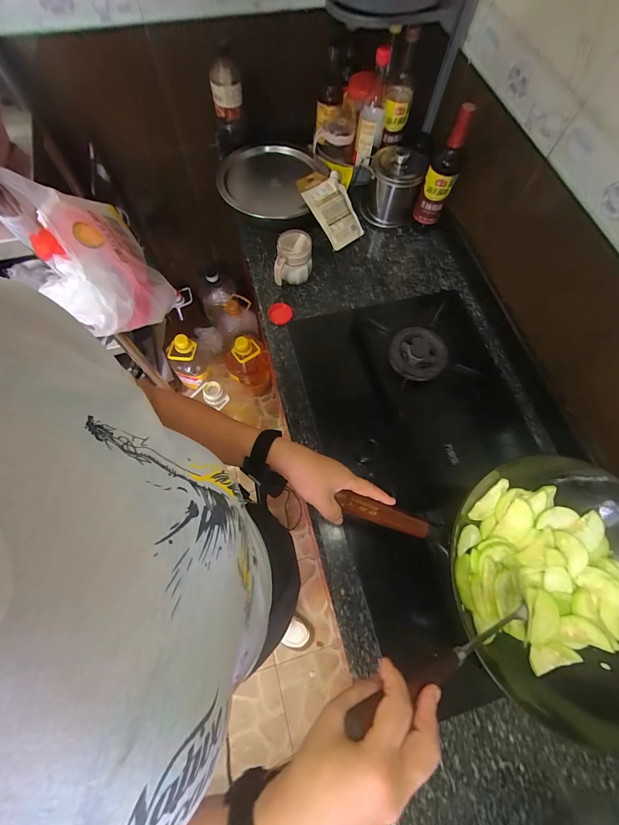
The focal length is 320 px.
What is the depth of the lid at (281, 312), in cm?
78.4
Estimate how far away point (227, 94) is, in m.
0.731
